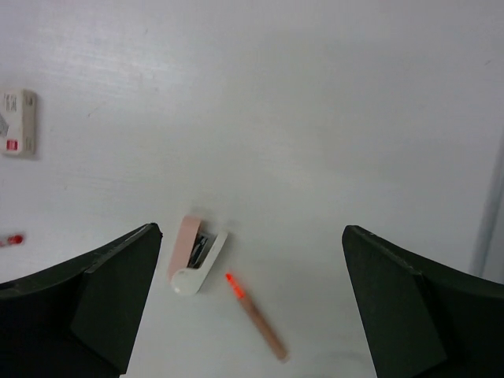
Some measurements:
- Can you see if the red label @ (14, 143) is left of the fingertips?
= Yes.
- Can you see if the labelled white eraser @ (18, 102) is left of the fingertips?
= Yes.
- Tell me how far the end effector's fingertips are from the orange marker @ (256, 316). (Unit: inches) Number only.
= 6.8
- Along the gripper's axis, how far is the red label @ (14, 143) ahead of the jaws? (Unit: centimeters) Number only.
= 11.2
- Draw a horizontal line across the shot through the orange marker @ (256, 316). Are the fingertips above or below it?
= Above.
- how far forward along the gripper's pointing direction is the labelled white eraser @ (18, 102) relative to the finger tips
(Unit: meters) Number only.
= 0.135
